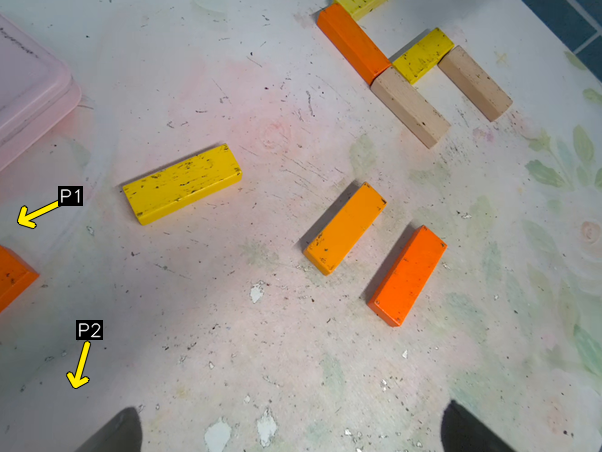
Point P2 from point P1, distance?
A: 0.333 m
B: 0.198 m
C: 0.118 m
C
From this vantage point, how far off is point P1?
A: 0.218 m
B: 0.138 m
A
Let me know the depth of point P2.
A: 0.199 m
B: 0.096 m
A
